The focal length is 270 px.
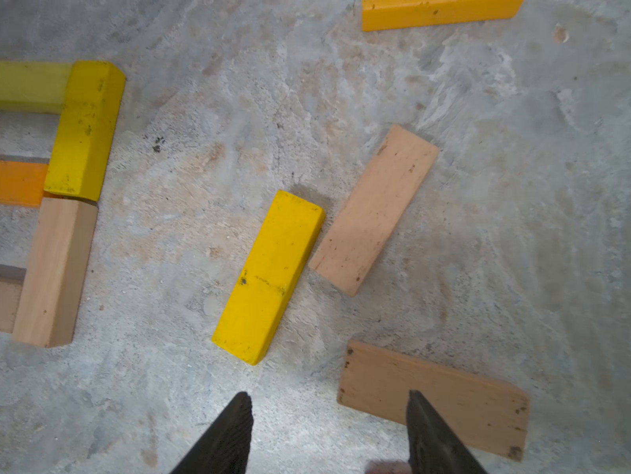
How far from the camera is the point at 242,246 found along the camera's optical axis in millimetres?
173

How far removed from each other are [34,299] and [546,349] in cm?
31.1

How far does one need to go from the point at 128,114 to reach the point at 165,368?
0.172 m

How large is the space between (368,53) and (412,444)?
0.201 metres

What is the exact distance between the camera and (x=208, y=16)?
20.9cm

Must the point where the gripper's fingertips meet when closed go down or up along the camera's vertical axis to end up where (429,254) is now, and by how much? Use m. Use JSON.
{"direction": "up", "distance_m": 0.045}

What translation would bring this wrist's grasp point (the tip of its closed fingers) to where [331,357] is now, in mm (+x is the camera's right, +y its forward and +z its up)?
(6, 62, -11)

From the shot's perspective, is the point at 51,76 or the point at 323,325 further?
the point at 51,76

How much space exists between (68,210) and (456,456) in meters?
0.243

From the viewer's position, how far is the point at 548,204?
0.146 m

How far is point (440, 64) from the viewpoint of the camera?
0.562 feet

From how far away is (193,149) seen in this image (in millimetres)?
192

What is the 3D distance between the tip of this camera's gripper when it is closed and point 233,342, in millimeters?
75

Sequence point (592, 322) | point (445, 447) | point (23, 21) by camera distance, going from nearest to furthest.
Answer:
point (445, 447) < point (592, 322) < point (23, 21)

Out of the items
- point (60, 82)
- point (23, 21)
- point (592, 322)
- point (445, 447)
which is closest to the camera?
point (445, 447)

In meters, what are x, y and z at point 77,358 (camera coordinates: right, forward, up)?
(-0.161, 0.182, -0.077)

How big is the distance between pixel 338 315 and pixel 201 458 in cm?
10.3

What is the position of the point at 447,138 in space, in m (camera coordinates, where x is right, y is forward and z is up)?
(0.081, 0.163, 0.056)

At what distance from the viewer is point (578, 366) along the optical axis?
131 millimetres

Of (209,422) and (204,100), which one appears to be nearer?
(209,422)

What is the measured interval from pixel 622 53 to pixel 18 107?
1.331ft

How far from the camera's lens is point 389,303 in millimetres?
153

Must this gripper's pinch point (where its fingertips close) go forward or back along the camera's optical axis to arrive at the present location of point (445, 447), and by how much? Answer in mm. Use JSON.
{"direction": "back", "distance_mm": 28}

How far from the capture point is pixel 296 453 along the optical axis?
14.8cm

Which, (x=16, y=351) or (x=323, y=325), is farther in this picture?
(x=16, y=351)

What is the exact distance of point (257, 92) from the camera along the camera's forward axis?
19.1 centimetres

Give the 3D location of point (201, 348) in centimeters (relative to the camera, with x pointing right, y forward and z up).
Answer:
(-7.2, 16.8, -6.6)
